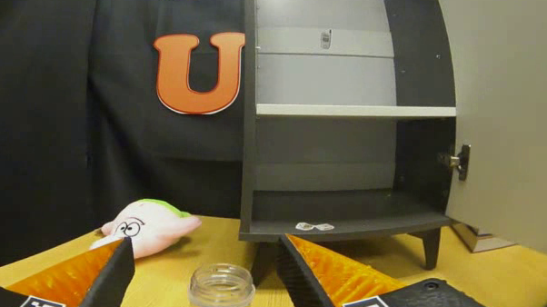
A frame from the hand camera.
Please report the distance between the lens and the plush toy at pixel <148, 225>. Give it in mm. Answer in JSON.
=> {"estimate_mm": 523}
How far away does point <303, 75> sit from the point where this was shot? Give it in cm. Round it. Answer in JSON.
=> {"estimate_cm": 66}
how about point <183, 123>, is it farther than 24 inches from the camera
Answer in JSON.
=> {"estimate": true}
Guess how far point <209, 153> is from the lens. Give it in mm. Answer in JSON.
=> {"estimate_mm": 871}
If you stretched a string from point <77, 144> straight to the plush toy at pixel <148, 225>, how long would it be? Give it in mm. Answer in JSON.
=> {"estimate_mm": 525}
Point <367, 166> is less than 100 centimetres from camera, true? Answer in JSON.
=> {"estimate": true}
